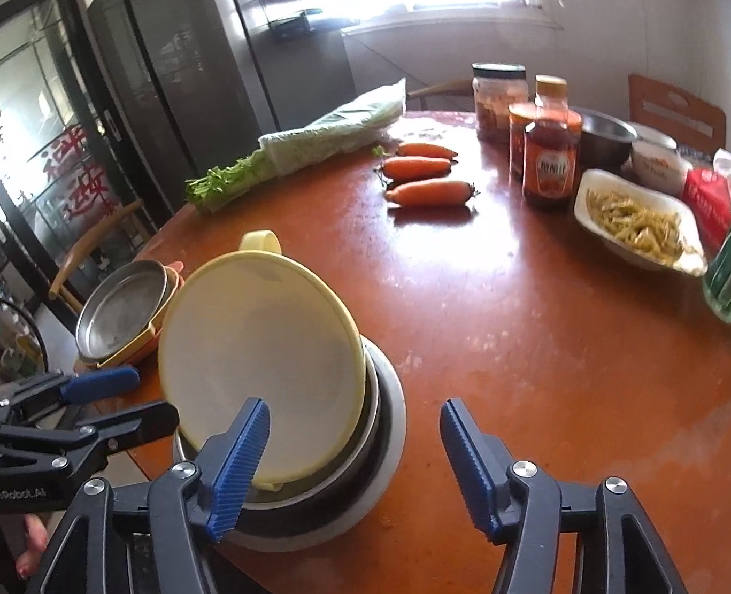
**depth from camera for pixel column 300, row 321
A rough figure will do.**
~15 cm

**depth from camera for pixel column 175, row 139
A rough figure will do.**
~113 cm

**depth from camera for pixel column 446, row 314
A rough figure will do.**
~26 cm

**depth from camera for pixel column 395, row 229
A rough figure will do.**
~35 cm

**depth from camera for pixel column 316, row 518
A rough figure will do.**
~13 cm

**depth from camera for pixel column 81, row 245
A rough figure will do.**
~79 cm

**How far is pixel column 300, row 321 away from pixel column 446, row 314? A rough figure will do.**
~14 cm

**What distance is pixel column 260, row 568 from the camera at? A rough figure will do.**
~14 cm

